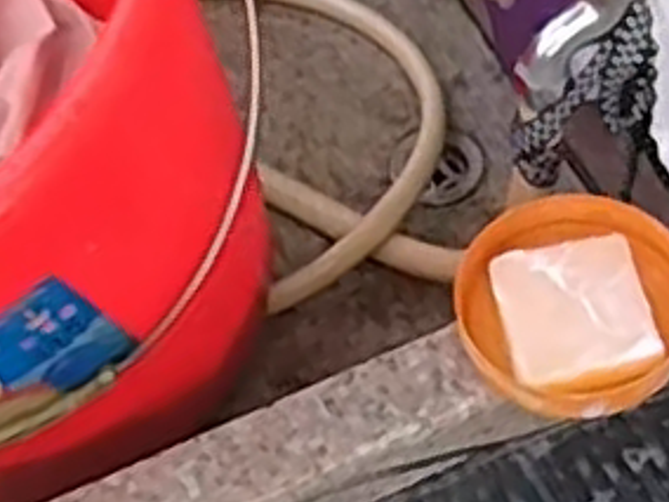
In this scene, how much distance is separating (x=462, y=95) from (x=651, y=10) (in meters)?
0.35

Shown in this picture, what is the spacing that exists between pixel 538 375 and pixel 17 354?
8.45 inches

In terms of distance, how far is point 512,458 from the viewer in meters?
0.60

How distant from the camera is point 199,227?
0.60 metres

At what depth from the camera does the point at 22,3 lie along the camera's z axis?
2.431 feet

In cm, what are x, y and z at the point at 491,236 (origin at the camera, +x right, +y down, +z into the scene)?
(6.5, -0.6, 55.2)

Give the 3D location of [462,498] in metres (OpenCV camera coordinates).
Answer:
(0.057, 0.112, 0.595)

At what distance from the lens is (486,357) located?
0.53 m

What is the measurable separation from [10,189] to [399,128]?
0.45 m

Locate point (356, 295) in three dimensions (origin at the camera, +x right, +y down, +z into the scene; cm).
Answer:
(1.5, 2.8, 83.0)

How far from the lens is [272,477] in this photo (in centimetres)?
52.1

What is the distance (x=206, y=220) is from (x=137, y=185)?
0.06 m

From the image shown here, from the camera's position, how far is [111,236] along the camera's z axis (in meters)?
0.56

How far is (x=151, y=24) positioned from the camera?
0.51m

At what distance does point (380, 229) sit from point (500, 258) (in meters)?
0.27

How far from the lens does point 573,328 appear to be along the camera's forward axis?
1.703 ft

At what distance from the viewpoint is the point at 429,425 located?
52.6 cm
